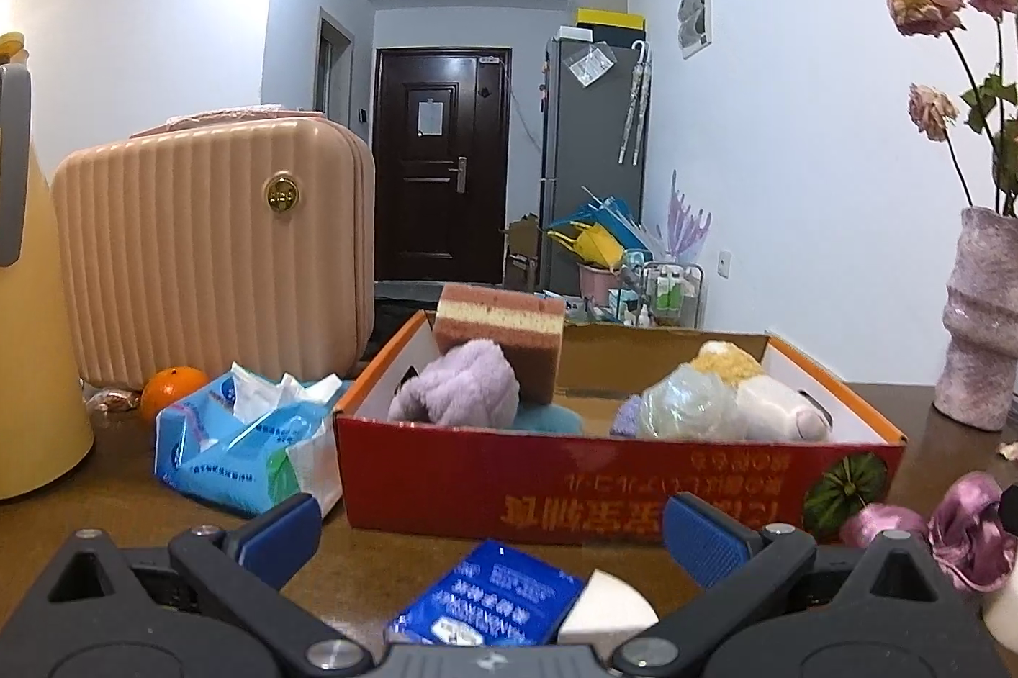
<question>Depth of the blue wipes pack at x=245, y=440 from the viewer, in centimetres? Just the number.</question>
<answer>28.4</answer>
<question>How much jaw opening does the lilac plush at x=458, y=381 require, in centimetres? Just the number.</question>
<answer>5.7</answer>
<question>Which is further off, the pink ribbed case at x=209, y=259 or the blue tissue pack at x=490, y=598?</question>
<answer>pink ribbed case</answer>
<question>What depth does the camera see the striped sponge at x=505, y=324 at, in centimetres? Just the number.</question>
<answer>28.7</answer>
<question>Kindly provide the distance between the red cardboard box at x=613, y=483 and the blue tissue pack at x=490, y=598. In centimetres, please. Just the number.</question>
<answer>8.9</answer>
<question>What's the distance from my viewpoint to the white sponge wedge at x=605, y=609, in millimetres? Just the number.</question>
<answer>207</answer>
